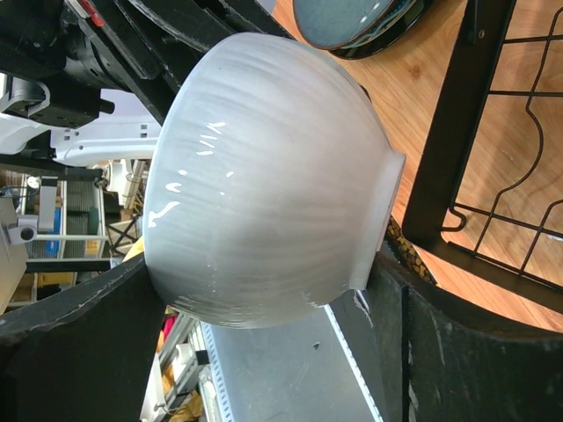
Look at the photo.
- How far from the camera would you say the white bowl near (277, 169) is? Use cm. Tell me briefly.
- The z-distance from the camera to the white bowl near (277, 169) is 10.2 cm.
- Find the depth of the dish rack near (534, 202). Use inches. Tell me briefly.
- Along the camera's viewing axis, the dish rack near (534, 202) is 11.0 in out.
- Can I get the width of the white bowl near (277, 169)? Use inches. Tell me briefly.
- The white bowl near (277, 169) measures 2.8 in across.
